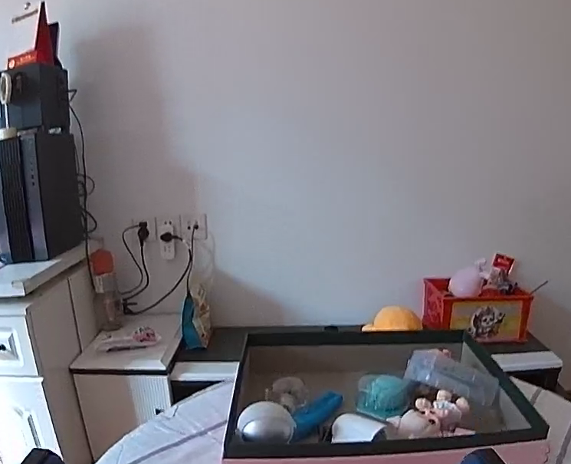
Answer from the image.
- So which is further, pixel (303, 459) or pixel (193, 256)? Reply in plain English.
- Pixel (193, 256) is farther.
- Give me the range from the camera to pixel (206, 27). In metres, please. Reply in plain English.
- Depth: 1.46 meters.
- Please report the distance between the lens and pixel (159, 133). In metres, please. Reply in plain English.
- Depth: 1.50 meters.
